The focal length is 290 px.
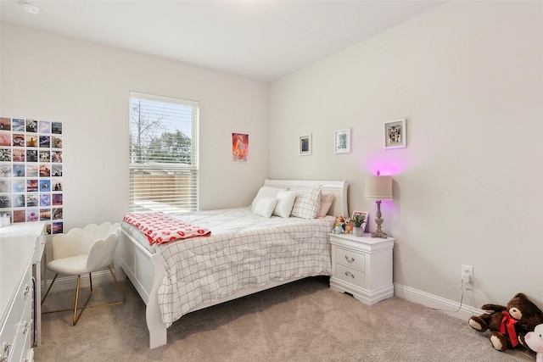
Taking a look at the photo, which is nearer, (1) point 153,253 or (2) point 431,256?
(1) point 153,253

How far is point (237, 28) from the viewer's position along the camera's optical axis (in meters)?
2.84

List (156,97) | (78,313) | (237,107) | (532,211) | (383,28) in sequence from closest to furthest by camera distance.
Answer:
(532,211) → (78,313) → (383,28) → (156,97) → (237,107)

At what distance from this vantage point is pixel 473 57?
7.55 ft

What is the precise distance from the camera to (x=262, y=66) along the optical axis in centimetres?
385

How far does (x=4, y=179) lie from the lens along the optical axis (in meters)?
2.75

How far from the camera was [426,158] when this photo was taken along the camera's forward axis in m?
2.60

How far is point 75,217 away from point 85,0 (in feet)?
6.85

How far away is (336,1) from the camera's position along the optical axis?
240 centimetres

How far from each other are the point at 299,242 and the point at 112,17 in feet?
9.01

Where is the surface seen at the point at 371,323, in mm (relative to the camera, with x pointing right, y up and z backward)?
(789, -1128, -2258)

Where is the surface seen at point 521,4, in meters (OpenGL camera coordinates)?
(1.80, 1.27, -2.06)

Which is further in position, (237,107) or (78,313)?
(237,107)

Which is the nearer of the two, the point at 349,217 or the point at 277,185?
the point at 349,217

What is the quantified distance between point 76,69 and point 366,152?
3.24 m

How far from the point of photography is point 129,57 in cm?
335

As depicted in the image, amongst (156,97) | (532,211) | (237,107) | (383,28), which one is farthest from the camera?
(237,107)

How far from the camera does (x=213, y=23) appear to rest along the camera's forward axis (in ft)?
8.97

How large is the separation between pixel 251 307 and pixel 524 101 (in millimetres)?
2672

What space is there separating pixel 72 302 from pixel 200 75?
2965 mm

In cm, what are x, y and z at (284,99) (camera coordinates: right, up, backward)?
(19, 121, -423)

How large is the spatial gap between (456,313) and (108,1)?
12.8ft

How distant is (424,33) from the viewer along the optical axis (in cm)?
259
